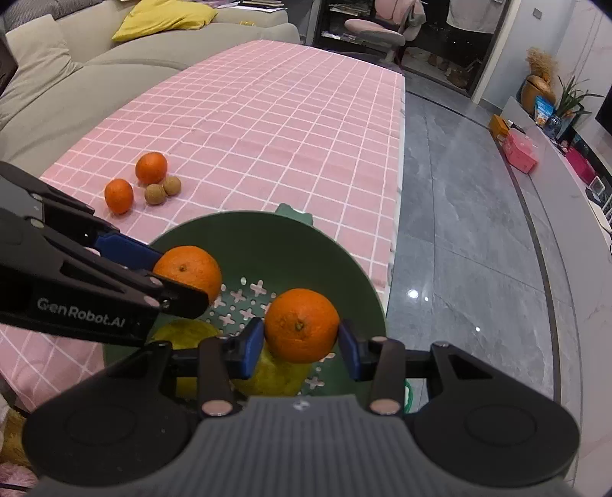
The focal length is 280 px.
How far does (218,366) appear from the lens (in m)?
0.078

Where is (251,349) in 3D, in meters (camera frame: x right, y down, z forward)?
(-0.019, 0.036, 0.107)

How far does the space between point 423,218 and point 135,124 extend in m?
0.954

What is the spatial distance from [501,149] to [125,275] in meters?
2.232

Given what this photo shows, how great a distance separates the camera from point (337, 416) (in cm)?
5.1

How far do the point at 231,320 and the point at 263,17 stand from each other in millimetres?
1572

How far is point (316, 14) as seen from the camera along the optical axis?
1.942 m

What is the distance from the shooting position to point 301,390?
0.742 feet

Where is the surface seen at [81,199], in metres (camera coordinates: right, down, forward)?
(-0.311, -0.082, 0.312)

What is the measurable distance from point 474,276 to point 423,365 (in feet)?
3.150

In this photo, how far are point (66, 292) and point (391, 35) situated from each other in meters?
2.301

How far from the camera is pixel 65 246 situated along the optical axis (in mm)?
83

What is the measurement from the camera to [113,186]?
11.12 inches

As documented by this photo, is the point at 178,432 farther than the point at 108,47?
No

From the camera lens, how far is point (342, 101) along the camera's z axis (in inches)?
22.23

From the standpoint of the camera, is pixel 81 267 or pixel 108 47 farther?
pixel 108 47

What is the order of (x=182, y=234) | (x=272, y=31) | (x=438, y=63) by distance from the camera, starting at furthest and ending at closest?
(x=438, y=63)
(x=272, y=31)
(x=182, y=234)

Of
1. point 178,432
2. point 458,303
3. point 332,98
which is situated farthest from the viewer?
point 458,303

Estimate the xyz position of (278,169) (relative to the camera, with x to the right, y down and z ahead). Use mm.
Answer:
(-32, -124, 389)

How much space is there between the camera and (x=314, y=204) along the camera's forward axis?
35.8 centimetres

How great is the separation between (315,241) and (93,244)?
164 mm

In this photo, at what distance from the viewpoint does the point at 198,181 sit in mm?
355

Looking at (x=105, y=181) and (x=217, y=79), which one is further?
(x=217, y=79)
